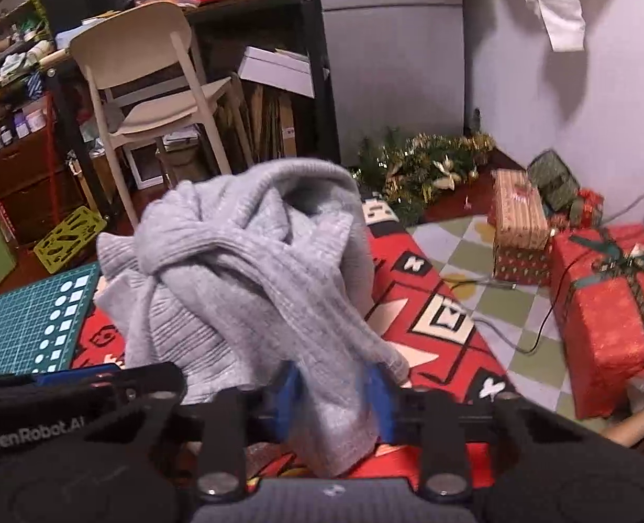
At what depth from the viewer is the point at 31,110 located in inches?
45.71

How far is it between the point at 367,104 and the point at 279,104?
0.312 metres

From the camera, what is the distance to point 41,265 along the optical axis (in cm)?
129.3

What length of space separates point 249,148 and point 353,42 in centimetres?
52.7

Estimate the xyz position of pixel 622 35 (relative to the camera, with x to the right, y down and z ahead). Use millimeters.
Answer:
(666, -522, 572)

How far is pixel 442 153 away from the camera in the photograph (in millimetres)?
1203

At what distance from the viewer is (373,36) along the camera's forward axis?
110.2 centimetres

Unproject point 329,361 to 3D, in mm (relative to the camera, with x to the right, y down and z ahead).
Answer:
(3, 40, 155)

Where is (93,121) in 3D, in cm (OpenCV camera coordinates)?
(-93.5, -57.8, 133.2)

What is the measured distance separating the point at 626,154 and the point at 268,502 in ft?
3.370

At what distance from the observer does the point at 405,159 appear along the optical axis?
3.798 ft

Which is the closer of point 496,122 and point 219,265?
point 219,265

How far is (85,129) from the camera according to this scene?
1308 mm

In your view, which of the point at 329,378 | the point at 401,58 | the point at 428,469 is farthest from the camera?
the point at 401,58

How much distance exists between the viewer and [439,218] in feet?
3.622

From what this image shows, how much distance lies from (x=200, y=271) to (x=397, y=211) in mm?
970

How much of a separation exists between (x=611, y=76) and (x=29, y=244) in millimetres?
2204

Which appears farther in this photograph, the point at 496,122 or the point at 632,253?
the point at 496,122

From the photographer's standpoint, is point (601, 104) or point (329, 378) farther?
point (601, 104)

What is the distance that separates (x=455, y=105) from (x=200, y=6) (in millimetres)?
963

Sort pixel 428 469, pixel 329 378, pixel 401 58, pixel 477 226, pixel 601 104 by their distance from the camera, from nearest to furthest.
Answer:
pixel 428 469 < pixel 329 378 < pixel 601 104 < pixel 477 226 < pixel 401 58

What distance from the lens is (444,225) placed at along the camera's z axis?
1055 mm

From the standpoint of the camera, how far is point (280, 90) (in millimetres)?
1279
